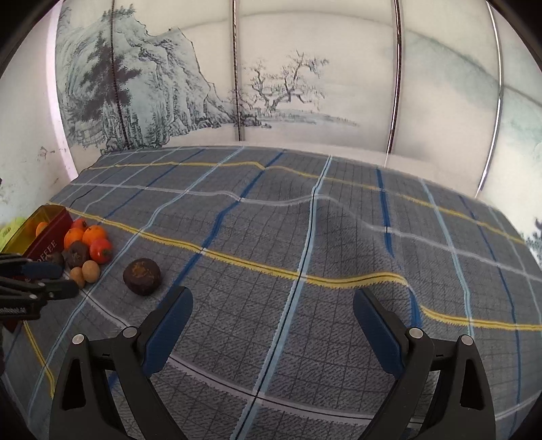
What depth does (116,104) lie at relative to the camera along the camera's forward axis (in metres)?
0.545

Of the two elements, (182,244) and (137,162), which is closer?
(182,244)

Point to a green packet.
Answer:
(7, 227)

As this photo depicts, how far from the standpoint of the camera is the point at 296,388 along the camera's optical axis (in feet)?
0.354

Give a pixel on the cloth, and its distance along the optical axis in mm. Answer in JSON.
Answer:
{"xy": [304, 237], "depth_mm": 220}

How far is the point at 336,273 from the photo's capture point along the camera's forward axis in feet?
0.584

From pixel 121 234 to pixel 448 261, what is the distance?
0.423 meters

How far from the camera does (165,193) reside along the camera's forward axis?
31.2 centimetres

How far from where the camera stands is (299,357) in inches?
4.98

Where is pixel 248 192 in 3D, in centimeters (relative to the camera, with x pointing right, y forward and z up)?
(-3.4, 29.8, 5.3)

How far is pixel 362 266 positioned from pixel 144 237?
0.245 metres

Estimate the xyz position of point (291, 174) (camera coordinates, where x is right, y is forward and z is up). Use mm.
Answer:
(34, 341, 92)

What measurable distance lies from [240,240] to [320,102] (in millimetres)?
529

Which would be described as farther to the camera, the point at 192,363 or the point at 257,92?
the point at 257,92

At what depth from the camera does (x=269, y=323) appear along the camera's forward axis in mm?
148

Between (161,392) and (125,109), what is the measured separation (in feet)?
2.945

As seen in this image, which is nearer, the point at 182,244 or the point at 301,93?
the point at 182,244

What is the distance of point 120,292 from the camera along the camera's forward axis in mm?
162

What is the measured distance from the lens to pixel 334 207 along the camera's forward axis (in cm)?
22.5
